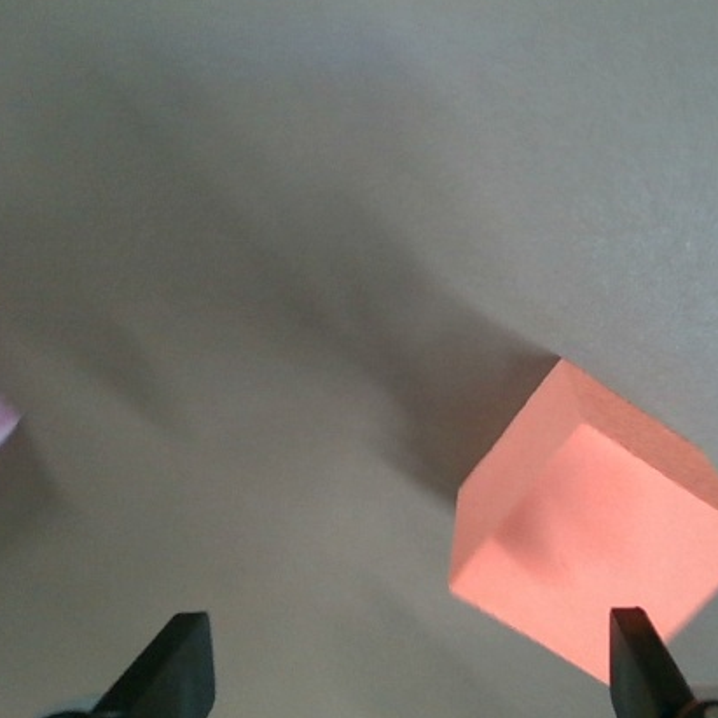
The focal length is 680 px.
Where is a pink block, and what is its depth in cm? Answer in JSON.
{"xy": [594, 512], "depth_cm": 17.4}
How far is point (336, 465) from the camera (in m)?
0.243
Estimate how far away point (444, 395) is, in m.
0.233
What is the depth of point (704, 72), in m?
0.201
